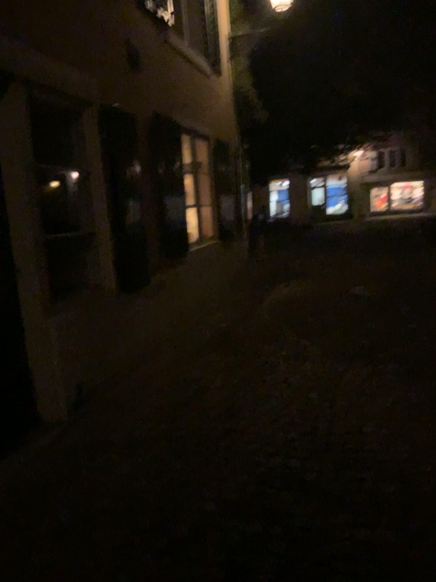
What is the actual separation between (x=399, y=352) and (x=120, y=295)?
242 centimetres

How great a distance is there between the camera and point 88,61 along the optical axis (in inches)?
146

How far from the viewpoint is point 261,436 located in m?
3.11

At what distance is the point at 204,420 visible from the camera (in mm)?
3342

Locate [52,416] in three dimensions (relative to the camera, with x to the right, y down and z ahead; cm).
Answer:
(-111, 88, 328)

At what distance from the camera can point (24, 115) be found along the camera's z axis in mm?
3035

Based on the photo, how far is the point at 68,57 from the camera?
11.4 feet

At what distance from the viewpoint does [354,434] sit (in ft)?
9.92

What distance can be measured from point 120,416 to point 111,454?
50 cm

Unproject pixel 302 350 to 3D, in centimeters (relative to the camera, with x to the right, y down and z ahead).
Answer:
(77, 59, 443)

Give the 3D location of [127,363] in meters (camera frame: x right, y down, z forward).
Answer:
(-0.77, 0.68, 4.18)

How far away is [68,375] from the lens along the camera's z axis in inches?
134

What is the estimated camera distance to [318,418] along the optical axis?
129 inches

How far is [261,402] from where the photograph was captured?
3.58 m

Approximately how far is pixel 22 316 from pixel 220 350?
6.34 feet
